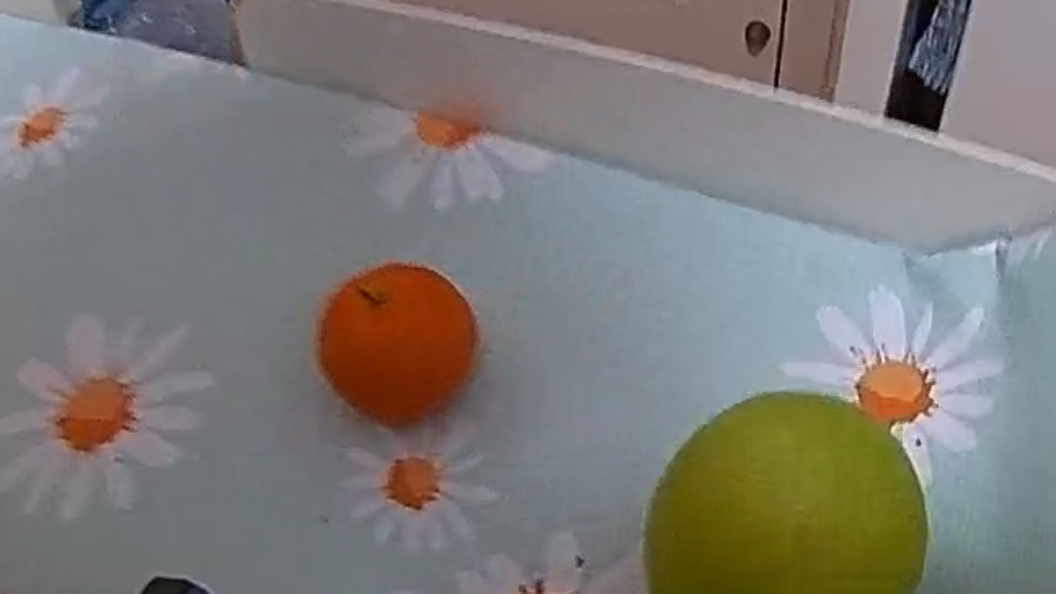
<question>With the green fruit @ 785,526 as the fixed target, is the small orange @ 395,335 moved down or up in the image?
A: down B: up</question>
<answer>A</answer>
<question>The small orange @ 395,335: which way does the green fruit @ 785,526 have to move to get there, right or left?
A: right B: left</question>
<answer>B</answer>
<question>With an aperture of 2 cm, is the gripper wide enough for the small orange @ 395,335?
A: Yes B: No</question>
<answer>B</answer>
